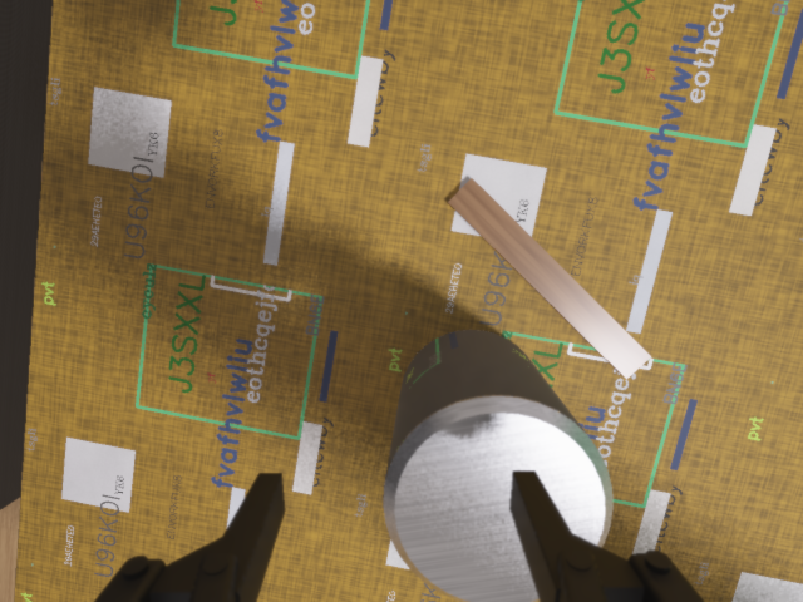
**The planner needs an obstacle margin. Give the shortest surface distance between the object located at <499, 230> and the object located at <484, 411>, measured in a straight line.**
about 27 mm

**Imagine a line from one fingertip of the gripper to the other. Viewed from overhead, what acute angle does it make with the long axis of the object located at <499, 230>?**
about 44 degrees

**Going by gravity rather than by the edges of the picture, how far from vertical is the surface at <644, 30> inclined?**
about 90 degrees

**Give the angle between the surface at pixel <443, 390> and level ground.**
about 90 degrees

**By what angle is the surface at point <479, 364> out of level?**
about 90 degrees

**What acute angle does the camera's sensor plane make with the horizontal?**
about 9 degrees

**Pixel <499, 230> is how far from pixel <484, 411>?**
about 120 mm

